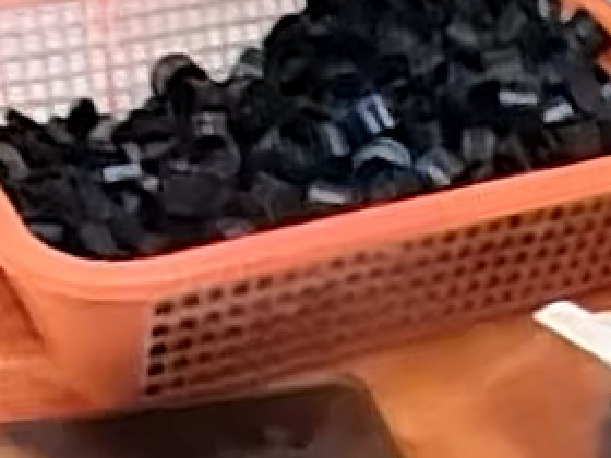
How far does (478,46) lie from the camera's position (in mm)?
739

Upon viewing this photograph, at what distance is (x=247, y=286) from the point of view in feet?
1.974

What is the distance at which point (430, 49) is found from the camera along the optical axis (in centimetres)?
74.4

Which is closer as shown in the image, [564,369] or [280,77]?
[564,369]

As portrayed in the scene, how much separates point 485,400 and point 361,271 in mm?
79

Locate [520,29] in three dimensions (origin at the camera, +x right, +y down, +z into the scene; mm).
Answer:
(100, -92, 734)

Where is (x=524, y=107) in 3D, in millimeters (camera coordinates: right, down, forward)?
(96, -53, 688)

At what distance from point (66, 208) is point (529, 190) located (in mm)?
199

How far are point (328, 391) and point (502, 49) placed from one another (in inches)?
7.41

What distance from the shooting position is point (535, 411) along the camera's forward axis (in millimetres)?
653

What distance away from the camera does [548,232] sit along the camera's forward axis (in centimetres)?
67.1

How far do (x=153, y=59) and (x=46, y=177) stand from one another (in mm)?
109

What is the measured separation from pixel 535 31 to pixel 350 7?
0.098m

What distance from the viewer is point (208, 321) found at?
23.92 inches

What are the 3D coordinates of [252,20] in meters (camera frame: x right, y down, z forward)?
(-0.027, -0.105, 0.810)

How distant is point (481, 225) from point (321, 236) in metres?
0.083

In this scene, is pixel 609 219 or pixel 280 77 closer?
pixel 609 219

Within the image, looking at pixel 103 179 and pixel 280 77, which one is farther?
pixel 280 77

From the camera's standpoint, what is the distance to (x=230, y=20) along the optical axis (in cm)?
80.4

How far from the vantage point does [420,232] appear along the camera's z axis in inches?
24.14

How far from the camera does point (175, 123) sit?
0.743 metres
